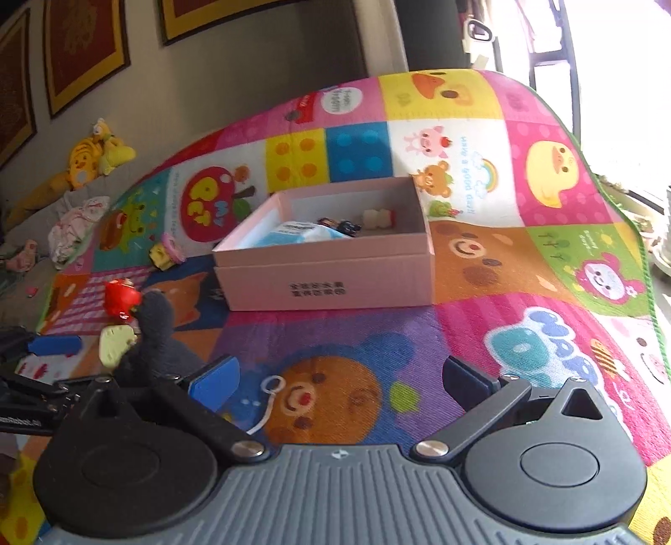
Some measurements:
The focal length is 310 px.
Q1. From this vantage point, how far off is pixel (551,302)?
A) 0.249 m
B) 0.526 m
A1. A)

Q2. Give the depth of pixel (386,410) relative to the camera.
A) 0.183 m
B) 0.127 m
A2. A)

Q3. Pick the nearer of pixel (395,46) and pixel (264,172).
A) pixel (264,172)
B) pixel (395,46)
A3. A)

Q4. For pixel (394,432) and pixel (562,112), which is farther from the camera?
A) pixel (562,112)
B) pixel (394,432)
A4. A)

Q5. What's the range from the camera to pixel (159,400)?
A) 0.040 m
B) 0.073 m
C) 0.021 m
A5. B)

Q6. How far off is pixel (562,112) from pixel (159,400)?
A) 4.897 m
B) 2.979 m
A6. B)

